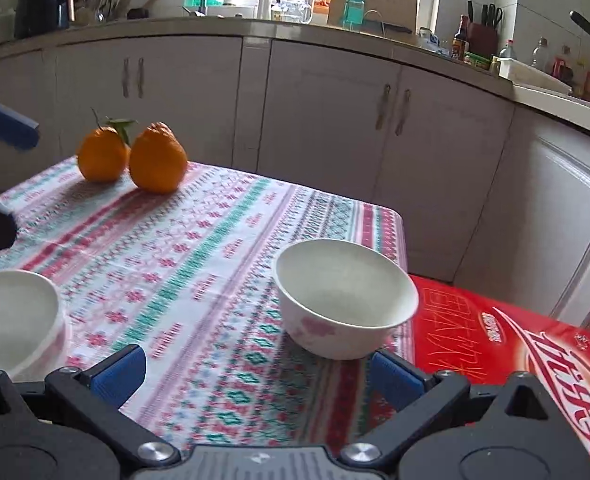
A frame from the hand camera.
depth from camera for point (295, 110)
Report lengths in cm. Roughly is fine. Depth: 101 cm.
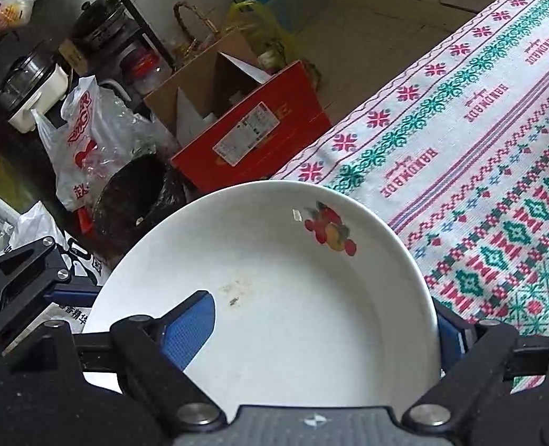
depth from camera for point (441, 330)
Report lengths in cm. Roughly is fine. Depth: 11 cm.
